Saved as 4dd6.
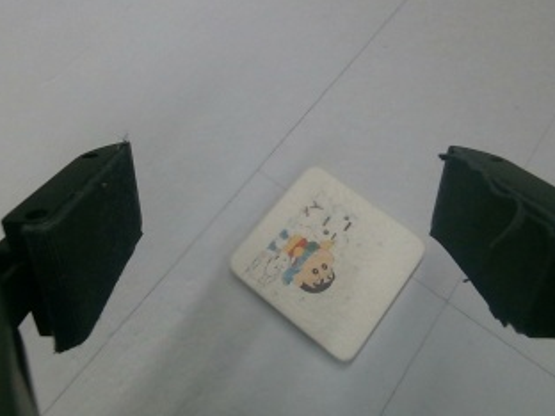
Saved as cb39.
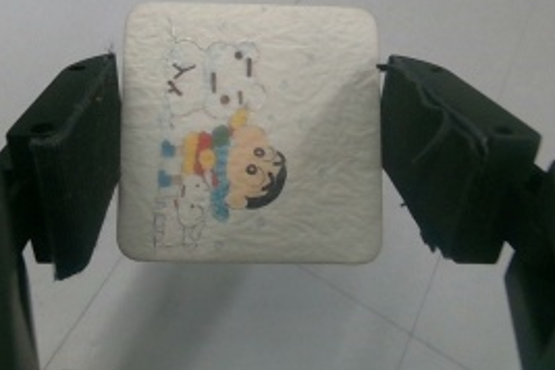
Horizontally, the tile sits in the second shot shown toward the left.
